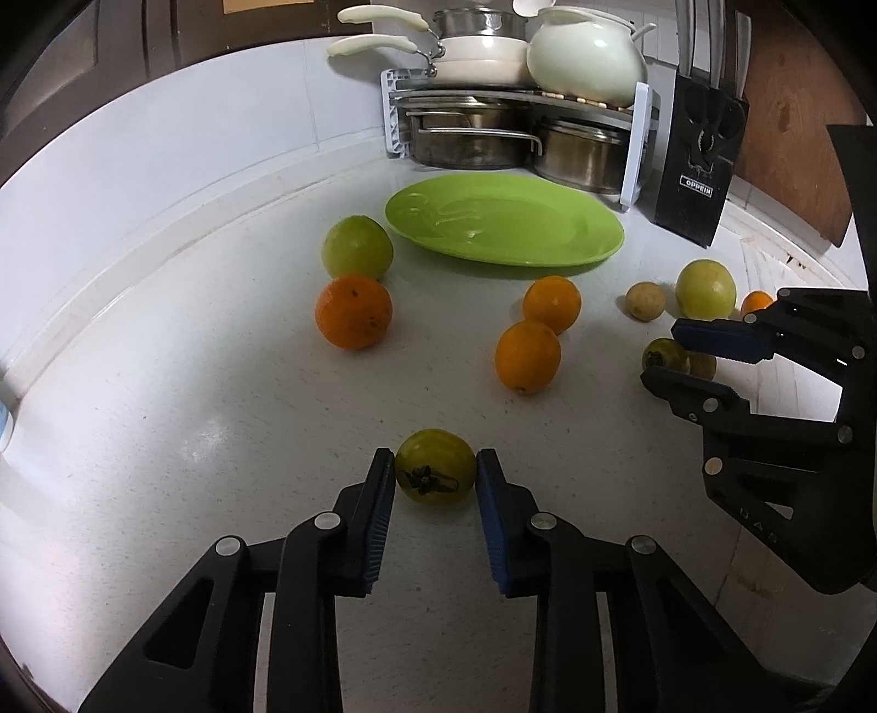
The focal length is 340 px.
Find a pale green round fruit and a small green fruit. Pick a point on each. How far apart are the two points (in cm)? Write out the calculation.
Pale green round fruit: pixel (358, 248), depth ~ 19.6 cm
Small green fruit: pixel (436, 467), depth ~ 10.5 cm
Offset across the image ~ 11.7 cm
Depth offset = 19.6 - 10.5 = 9.1 cm
Straight-line distance = sqrt(offset across the image**2 + depth offset**2) = sqrt(11.7**2 + 9.1**2) = 14.8 cm
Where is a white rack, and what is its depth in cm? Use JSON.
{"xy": [636, 148], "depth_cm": 25.5}
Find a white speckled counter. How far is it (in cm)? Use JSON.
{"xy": [220, 417], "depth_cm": 15.6}
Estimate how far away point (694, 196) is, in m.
0.259
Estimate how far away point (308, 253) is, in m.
0.272
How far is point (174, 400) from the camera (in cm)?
16.5
